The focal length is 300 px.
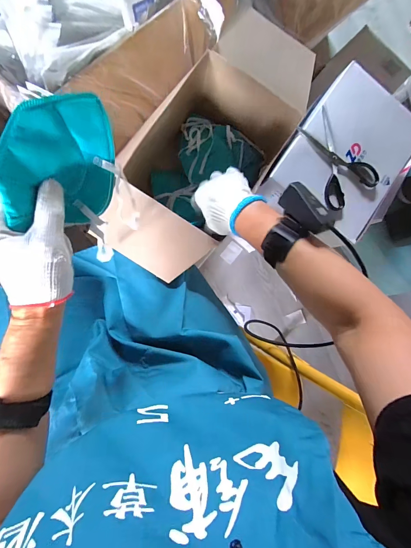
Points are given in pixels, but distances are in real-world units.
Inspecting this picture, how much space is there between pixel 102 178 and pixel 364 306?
30.4cm

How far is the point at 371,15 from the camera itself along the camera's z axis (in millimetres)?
1101

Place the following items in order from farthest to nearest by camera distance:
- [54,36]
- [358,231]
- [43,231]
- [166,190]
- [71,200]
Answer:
1. [166,190]
2. [358,231]
3. [54,36]
4. [71,200]
5. [43,231]

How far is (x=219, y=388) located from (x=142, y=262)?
223 millimetres

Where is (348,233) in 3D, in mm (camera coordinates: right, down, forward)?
(250, -71, 516)

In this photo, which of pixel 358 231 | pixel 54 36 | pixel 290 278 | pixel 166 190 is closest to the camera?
pixel 290 278

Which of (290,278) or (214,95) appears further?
(214,95)

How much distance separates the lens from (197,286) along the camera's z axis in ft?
1.70

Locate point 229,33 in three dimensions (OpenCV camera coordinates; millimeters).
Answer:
(42, -412, 506)

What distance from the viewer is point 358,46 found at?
83.5cm

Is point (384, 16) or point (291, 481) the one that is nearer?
point (291, 481)

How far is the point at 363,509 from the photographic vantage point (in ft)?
0.70

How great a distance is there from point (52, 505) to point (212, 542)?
11.8cm

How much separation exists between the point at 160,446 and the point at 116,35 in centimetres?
54.7

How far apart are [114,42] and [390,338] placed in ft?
1.77

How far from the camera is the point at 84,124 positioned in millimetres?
274

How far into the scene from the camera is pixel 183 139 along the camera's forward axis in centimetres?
62.7

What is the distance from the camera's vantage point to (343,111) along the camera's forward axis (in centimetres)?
50.9

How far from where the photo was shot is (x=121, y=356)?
0.48 m

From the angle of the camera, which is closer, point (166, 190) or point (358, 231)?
point (358, 231)

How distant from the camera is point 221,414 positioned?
27.1 centimetres

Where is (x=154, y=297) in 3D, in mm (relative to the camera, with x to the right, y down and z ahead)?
(-83, 38, 475)

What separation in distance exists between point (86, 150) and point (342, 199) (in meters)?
0.42
